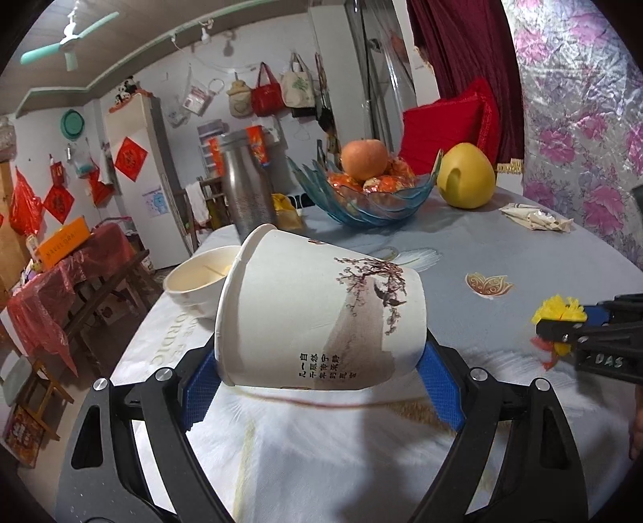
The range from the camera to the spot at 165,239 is 207.8 centimetres.
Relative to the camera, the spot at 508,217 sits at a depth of 36.8 centimetres.
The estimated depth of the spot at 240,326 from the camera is 8.7 centimetres.
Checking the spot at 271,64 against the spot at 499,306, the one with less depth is the spot at 499,306.
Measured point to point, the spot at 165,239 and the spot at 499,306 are 255.6 centimetres apart.
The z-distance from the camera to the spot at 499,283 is 24.1 centimetres.
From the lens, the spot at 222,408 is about 16.9 centimetres away.
